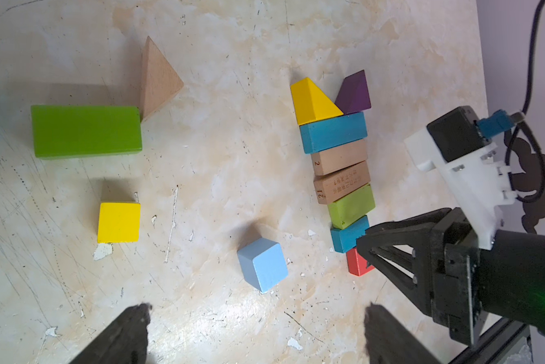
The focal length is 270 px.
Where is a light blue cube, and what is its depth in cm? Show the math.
Location: (261, 266)
Edge pixels: (243, 276), (283, 253)
Apparent span = sqrt((283 - 243)^2 + (276 - 253)^2) = 46 px
Actual span: about 4.0 cm
Depth = focal length * actual span / apparent span = 270 * 4.0 / 46 = 23.5 cm
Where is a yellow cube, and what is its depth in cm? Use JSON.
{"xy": [118, 223], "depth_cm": 18.3}
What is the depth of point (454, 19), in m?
0.484
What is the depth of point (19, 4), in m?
0.183
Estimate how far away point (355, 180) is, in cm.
31.5
